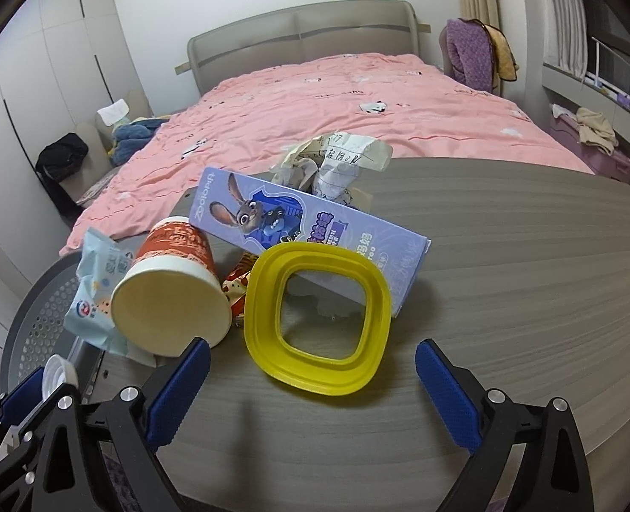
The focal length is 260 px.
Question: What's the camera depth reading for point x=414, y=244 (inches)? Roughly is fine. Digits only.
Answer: 5

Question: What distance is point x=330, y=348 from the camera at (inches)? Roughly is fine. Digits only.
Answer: 6

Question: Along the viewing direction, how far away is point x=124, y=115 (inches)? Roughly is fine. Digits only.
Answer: 53

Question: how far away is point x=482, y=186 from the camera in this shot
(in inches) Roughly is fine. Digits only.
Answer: 9

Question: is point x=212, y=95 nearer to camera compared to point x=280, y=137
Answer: no

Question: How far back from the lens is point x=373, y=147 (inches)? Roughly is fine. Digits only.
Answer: 6

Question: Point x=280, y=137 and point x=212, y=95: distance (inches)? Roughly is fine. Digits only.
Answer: 56

